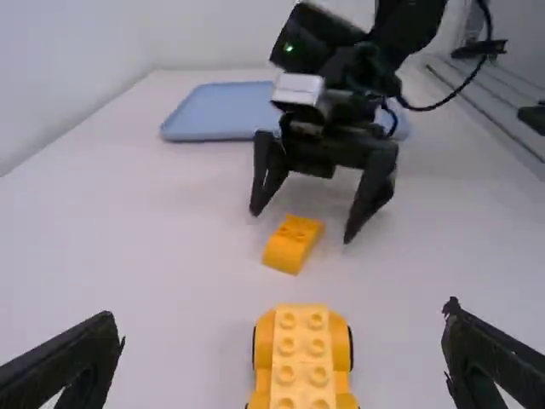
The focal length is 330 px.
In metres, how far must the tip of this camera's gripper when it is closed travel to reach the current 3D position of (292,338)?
0.10

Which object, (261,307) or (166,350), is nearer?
(166,350)

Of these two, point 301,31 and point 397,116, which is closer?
point 301,31

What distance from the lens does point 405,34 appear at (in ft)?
0.96

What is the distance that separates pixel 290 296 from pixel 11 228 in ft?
1.00

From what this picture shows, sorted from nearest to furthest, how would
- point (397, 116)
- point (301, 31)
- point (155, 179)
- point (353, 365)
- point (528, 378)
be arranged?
point (528, 378) → point (353, 365) → point (301, 31) → point (155, 179) → point (397, 116)

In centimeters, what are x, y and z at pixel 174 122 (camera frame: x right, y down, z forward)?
(-17.6, -14.2, 55.2)

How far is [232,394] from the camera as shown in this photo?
201 millimetres

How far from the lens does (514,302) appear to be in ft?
0.81

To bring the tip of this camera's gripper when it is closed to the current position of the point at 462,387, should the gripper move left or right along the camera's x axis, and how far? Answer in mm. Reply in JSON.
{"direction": "right", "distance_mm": 47}

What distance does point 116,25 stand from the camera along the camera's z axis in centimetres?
72.3

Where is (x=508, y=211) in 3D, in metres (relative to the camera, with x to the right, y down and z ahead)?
(0.235, 0.004, 0.338)

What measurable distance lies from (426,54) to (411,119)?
0.38 meters

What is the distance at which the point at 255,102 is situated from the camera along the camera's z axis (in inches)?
24.36

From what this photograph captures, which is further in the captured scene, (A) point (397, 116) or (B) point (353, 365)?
(A) point (397, 116)

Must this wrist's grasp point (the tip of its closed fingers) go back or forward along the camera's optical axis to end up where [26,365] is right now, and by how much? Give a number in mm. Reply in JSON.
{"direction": "back", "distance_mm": 31}

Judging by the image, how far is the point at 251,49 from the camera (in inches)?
33.11

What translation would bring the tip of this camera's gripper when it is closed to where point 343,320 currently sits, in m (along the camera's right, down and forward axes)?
(0.039, 0.036, 0.111)

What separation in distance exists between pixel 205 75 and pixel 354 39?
1.918 ft

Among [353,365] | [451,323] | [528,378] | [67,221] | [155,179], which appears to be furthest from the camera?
[155,179]

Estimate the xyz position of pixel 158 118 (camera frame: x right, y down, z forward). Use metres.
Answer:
(-0.216, -0.160, 0.591)

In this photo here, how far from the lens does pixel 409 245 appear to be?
11.91 inches

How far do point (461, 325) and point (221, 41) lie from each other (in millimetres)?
895

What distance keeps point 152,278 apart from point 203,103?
430 millimetres

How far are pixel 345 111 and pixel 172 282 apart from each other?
0.20 metres

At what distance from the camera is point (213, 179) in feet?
1.35

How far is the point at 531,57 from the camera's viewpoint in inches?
29.71
